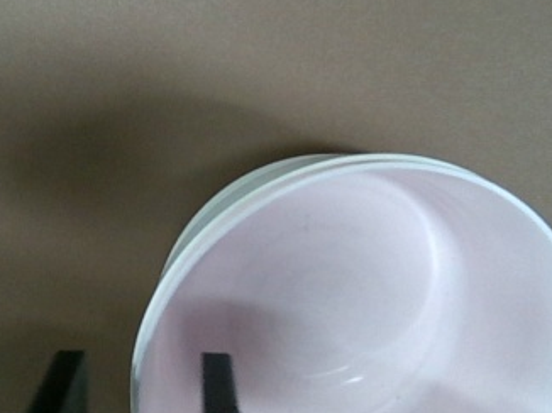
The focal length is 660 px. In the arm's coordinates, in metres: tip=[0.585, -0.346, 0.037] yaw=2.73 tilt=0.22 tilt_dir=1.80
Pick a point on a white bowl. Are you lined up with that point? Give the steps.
White bowl: at (393, 305)
Spot straight below the gripper: (141, 390)
Error right in the image ≈ 0.077 m
Error up in the image ≈ 0.003 m
Image right, in the arm's axes = (cos(yaw), sin(yaw)) = (cos(2.73), sin(2.73)) = (-0.916, 0.400)
Image up, in the arm's axes = (-sin(yaw), cos(yaw)) = (-0.400, -0.916)
Move = error right * image right + error up * image up = 0.077 * (-0.916, 0.400) + 0.003 * (-0.400, -0.916) = (-0.072, 0.028) m
Goal = tip + move = (0.585, -0.346) + (-0.072, 0.028) = (0.513, -0.318) m
Distance to move = sqrt((-0.072)^2 + 0.028^2) = 0.077 m
Lined up (within 0.02 m)? 0.077 >= 0.02, so no
